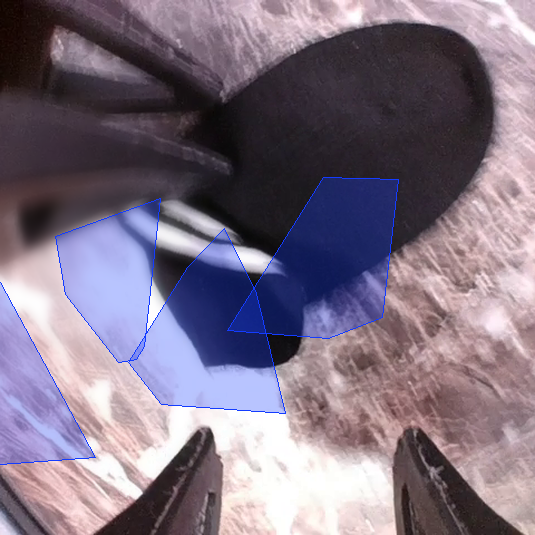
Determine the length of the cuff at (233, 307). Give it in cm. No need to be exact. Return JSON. {"value_cm": 6}
